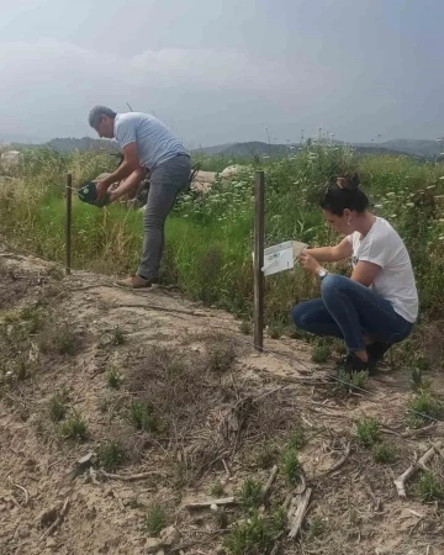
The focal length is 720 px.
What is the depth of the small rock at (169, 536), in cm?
313.7
